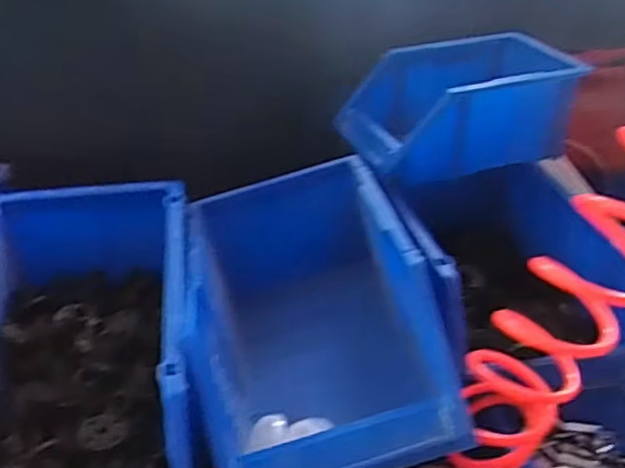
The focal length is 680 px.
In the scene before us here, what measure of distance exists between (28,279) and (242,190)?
0.793 ft

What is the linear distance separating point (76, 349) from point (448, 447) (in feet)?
1.182

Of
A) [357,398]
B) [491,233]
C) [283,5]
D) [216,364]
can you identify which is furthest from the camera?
[283,5]

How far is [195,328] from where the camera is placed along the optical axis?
54.6cm

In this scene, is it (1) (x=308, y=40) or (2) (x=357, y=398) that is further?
(1) (x=308, y=40)

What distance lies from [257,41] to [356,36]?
0.208 m

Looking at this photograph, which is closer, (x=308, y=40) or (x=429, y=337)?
(x=429, y=337)

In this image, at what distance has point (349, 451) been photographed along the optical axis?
510 mm

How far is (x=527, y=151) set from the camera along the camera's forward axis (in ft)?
2.570

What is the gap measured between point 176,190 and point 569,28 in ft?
2.884

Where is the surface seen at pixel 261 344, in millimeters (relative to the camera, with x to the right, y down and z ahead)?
(-54, 118, 720)

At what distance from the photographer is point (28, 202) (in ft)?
2.275

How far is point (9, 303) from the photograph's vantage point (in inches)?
26.18

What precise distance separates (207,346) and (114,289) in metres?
0.196

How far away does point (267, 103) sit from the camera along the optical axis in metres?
1.442

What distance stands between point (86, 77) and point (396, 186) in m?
0.482

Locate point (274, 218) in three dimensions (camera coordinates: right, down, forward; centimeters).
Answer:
(-4.2, -1.7, 75.0)

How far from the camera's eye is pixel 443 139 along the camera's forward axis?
714 millimetres

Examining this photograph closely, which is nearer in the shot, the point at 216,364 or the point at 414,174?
the point at 216,364

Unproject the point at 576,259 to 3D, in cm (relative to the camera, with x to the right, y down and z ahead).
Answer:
(28.7, 2.8, 74.5)

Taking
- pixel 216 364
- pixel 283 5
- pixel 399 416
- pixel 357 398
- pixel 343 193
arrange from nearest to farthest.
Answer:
pixel 399 416
pixel 216 364
pixel 357 398
pixel 343 193
pixel 283 5

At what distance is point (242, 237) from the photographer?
29.43 inches

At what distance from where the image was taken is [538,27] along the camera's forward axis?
1295 mm
